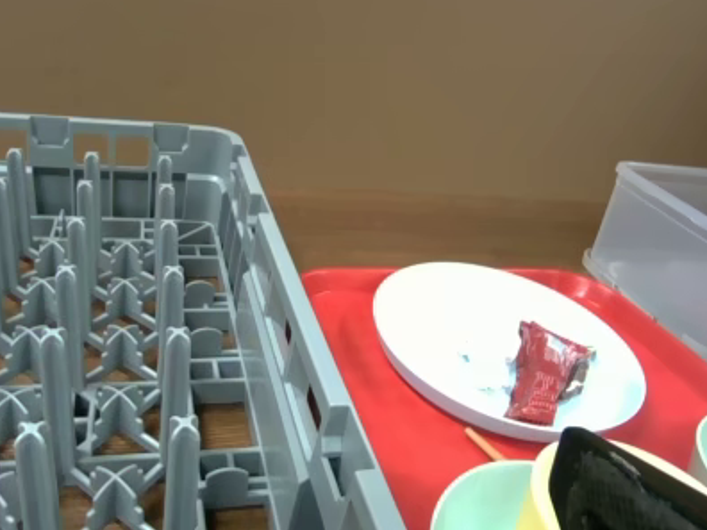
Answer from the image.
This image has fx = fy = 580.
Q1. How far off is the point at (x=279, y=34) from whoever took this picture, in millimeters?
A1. 554 millimeters.

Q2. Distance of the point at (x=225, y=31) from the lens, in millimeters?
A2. 538 millimeters.

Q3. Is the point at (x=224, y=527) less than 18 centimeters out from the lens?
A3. No.

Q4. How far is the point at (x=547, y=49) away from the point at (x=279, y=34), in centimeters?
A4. 29.3 centimeters.

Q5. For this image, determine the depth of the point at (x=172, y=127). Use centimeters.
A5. 45.2 centimeters.

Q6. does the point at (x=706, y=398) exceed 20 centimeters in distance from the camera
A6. Yes.

